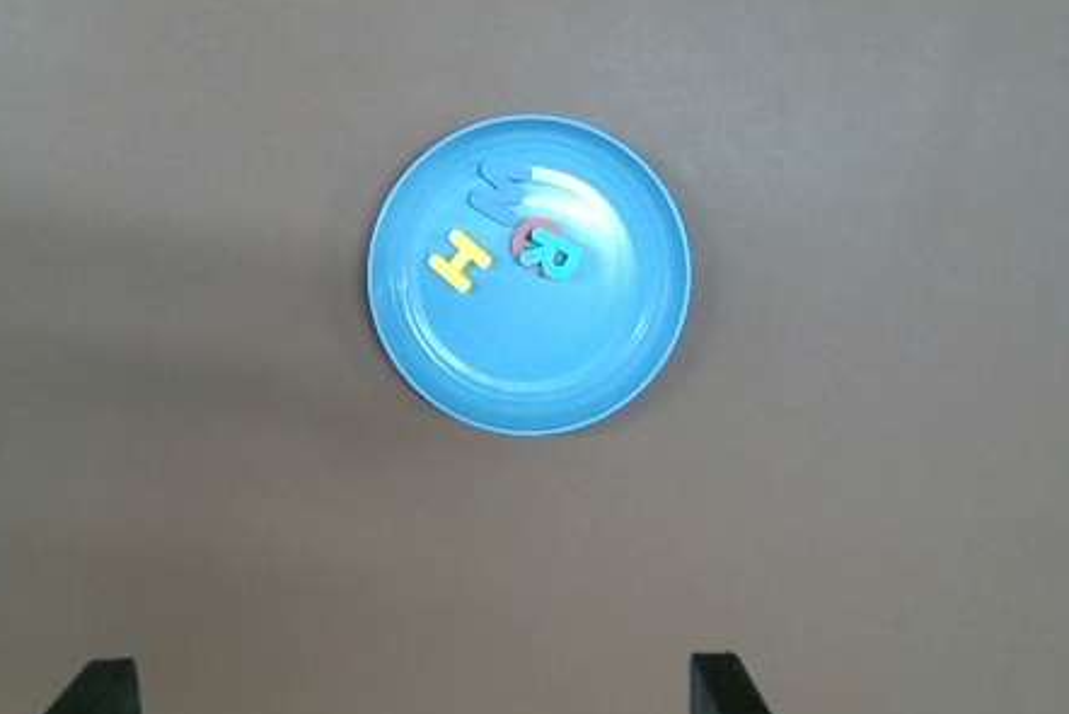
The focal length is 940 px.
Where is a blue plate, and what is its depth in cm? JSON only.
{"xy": [530, 281], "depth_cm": 59.0}
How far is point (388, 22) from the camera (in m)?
0.577
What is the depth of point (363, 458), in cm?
62.3
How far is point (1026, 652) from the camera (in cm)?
61.7
